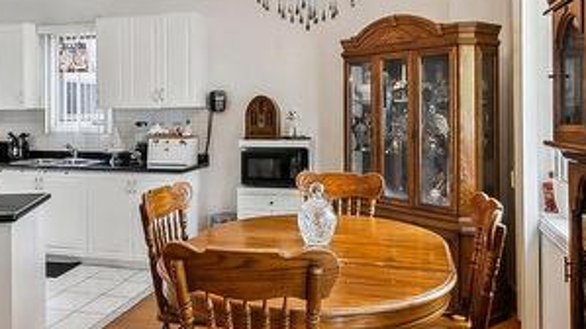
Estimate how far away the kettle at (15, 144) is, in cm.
557.0
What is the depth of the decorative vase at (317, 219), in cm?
231.2
